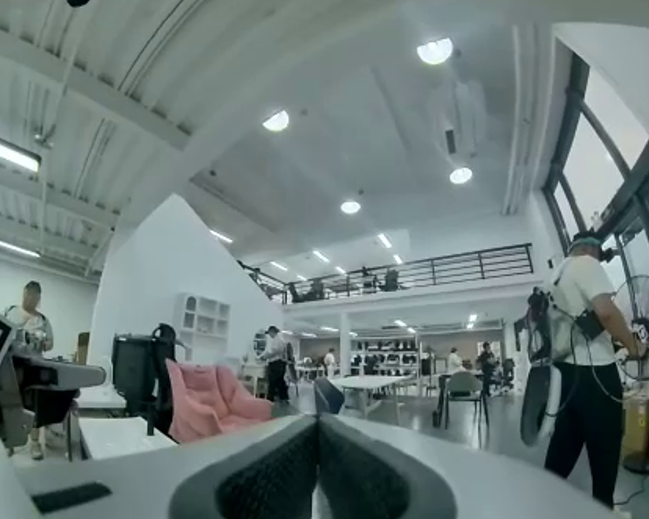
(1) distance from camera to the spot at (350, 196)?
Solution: It's roughly 22.4 ft from the lens.
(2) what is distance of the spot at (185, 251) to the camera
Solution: Approximately 12.0 ft.
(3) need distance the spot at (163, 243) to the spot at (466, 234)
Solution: Around 22.4 ft, point to point.
